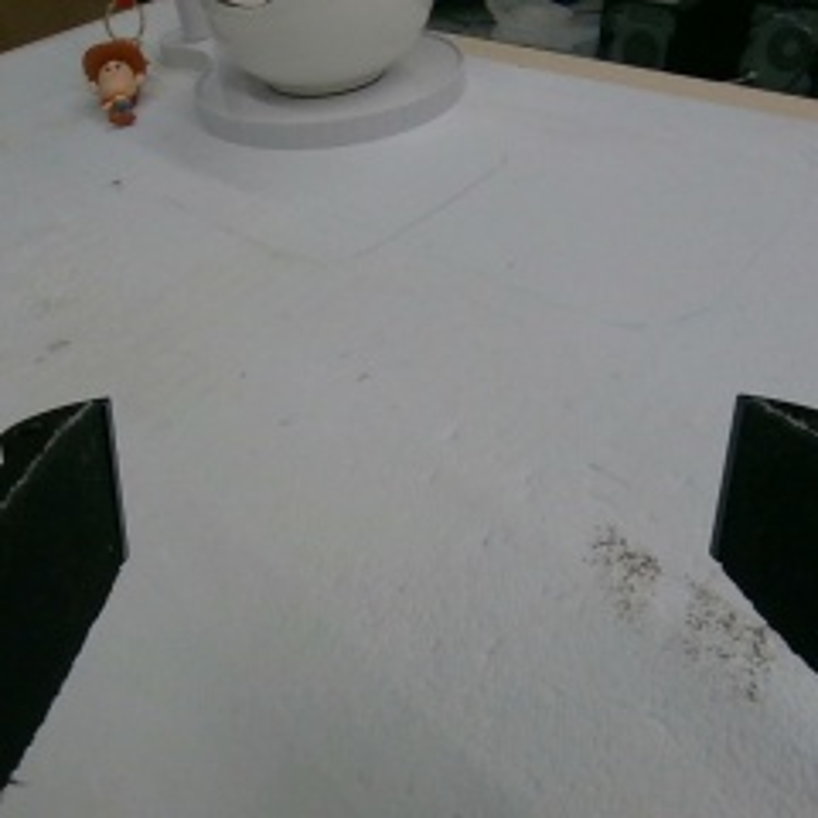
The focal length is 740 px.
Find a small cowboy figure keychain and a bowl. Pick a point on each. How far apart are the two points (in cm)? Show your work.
Small cowboy figure keychain: at (117, 63), depth ~ 47.8 cm
Bowl: at (318, 46), depth ~ 38.8 cm
Offset across the image ~ 13.7 cm
Depth offset = 47.8 - 38.8 = 9.0 cm
Straight-line distance = sqrt(offset across the image**2 + depth offset**2) = sqrt(13.7**2 + 9.0**2) = 16.4 cm
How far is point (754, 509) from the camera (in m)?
0.09
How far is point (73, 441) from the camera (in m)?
0.09
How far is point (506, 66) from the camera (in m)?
0.47
